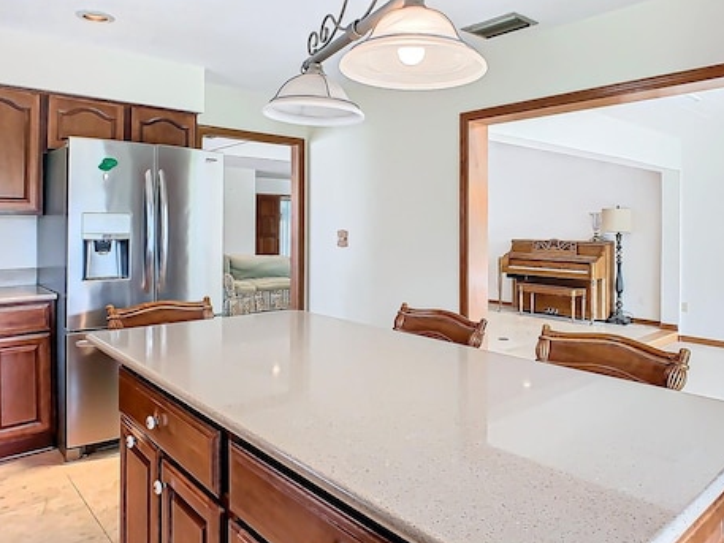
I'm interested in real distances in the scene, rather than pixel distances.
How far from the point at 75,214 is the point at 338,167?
2.13 meters

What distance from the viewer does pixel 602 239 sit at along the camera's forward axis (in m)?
8.14

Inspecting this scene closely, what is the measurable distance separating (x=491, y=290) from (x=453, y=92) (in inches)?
260

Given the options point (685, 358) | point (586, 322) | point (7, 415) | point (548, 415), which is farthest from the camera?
point (586, 322)

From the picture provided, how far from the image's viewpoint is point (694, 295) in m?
6.55

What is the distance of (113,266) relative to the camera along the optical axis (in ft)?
10.2

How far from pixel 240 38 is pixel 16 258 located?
1.94 m

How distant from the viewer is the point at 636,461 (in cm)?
95

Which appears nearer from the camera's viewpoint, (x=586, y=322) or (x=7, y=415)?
(x=7, y=415)

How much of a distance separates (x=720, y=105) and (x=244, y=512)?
246 inches

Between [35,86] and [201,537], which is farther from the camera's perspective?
[35,86]

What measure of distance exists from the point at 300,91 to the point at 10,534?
221cm

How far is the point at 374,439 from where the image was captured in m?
1.02

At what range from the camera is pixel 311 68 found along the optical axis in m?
1.80

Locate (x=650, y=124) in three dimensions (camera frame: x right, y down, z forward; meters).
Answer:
(3.11, -1.59, 5.95)

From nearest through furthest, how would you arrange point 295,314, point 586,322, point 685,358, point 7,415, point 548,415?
point 548,415 < point 685,358 < point 295,314 < point 7,415 < point 586,322

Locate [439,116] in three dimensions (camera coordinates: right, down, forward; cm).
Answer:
(52, -104, 365)

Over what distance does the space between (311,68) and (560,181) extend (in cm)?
765

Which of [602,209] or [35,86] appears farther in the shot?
[602,209]

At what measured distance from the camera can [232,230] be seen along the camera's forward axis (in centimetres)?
948

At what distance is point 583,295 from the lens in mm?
7781

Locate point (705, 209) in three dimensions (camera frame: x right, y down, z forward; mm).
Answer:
(3962, -718, 6406)

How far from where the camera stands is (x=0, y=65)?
117 inches
